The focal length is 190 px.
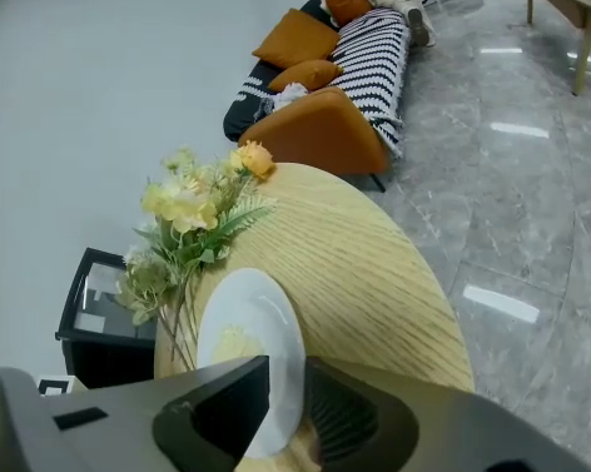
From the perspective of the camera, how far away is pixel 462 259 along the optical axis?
549 millimetres

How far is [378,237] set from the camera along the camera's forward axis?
0.323 feet

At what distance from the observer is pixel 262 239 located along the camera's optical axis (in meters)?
0.171

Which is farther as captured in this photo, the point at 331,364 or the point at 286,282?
the point at 286,282

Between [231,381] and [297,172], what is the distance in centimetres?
16.2

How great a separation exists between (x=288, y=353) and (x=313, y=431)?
0.166ft

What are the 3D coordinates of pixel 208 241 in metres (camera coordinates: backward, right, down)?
(-0.202, -0.098, 0.004)

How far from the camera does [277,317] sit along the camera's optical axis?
0.122 meters

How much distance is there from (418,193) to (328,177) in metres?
0.787

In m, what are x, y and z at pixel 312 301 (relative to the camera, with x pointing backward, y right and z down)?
(-0.111, 0.011, 0.040)

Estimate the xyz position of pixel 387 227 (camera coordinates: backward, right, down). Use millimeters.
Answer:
(-97, 49, -6)

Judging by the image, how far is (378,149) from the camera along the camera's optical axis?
63.0 centimetres

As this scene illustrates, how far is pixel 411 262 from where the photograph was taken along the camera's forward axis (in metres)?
0.082

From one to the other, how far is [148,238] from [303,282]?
219 millimetres

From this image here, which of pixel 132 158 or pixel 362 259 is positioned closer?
pixel 362 259

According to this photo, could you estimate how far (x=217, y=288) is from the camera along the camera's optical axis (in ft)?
0.566

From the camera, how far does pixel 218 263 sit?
0.220 m

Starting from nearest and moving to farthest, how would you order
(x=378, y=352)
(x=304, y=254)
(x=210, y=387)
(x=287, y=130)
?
1. (x=210, y=387)
2. (x=378, y=352)
3. (x=304, y=254)
4. (x=287, y=130)

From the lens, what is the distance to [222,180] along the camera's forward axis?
0.754 ft

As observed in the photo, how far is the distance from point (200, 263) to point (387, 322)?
0.258 metres

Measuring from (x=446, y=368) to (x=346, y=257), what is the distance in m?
0.074

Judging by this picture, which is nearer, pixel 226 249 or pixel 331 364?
pixel 331 364

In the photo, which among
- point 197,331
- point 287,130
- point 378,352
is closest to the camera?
point 378,352
